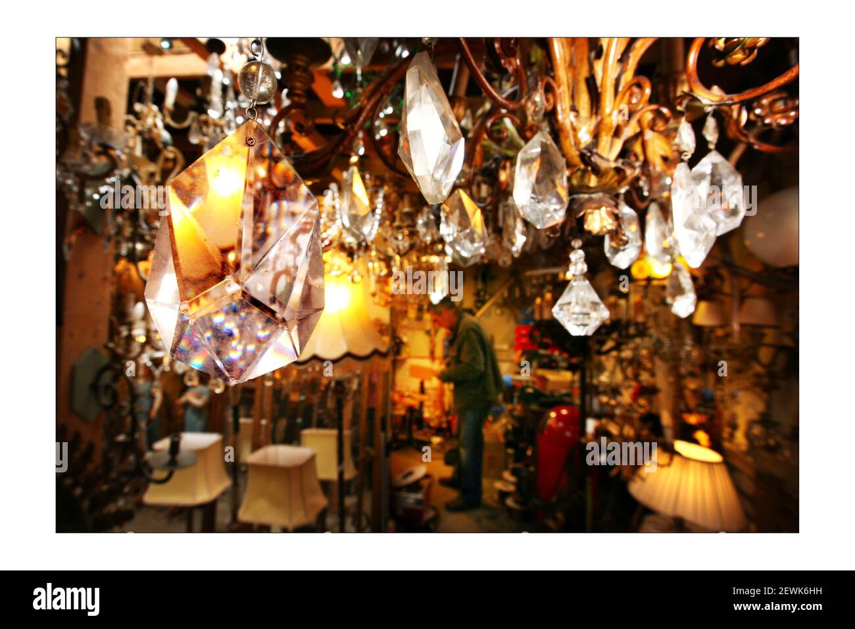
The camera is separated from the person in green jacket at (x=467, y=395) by 4093 mm.
